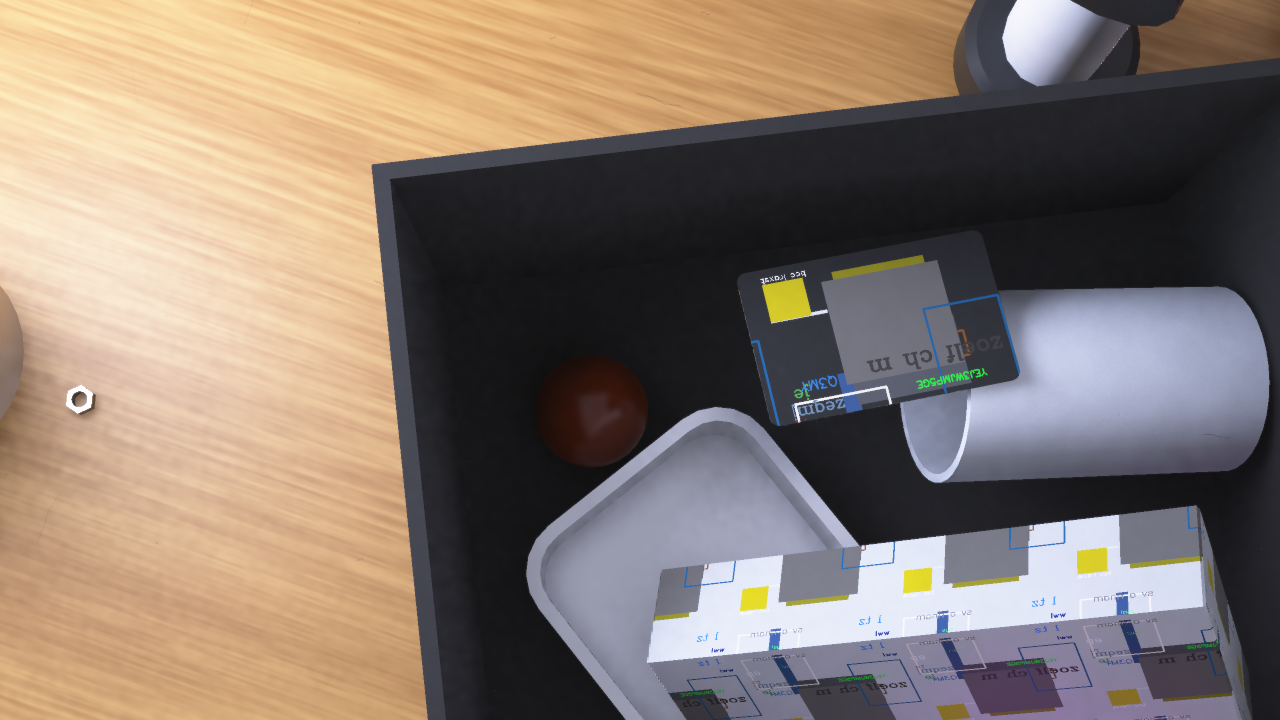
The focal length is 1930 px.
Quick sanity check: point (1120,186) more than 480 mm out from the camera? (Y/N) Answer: Y
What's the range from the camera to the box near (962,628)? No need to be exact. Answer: 584 mm
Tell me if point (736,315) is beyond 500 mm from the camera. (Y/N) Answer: Y
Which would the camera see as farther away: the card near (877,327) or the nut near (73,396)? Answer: the nut
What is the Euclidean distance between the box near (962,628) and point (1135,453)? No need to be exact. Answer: 123 mm
